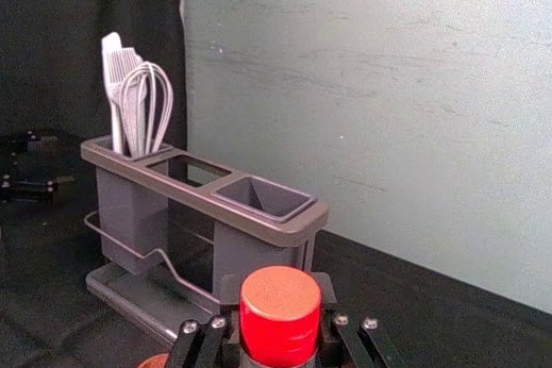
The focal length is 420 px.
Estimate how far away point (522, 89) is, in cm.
66.0
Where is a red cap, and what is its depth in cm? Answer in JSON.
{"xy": [280, 296], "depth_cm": 11.4}
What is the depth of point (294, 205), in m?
0.318
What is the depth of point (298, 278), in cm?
12.2
